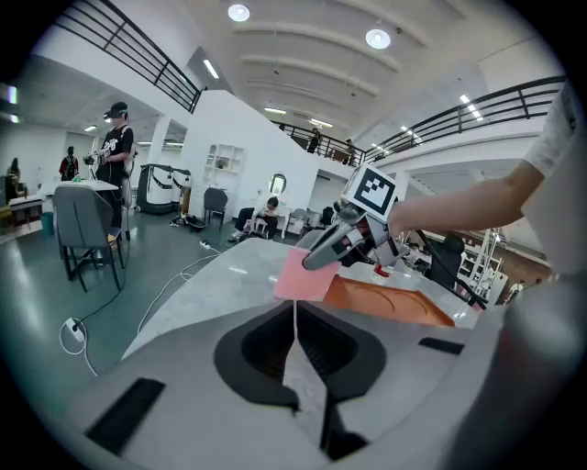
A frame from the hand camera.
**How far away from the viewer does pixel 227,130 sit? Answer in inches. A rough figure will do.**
111 inches

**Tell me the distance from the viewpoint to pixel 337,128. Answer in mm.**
6204 millimeters

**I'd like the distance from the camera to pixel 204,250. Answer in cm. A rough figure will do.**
170 centimeters

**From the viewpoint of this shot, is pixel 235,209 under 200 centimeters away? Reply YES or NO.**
NO

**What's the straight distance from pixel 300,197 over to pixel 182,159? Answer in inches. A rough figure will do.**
134 inches

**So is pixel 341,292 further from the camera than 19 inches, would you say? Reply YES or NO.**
NO

